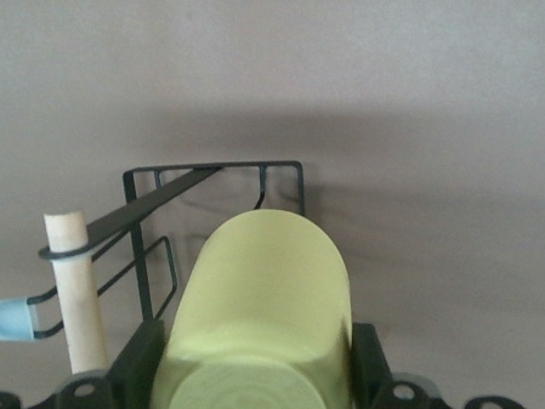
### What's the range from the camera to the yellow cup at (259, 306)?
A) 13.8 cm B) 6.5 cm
A

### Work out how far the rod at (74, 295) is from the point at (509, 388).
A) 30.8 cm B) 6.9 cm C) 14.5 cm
A

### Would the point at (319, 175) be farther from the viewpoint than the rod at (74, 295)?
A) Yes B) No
A

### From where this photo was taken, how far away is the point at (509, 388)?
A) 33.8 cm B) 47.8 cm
A

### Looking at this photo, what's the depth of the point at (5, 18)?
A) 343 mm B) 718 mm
A

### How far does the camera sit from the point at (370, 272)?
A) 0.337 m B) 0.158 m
A

